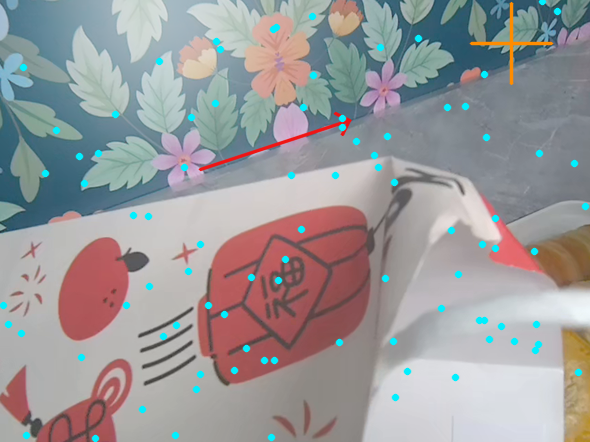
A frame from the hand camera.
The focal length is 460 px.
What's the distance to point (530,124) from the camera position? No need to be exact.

~0.49 meters

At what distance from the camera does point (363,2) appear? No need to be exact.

~0.51 meters

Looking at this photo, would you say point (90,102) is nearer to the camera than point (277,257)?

nope

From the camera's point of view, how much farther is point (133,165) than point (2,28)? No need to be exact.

~0.09 meters

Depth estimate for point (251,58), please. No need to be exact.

~0.50 meters

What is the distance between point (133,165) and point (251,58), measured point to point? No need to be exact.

~0.16 meters

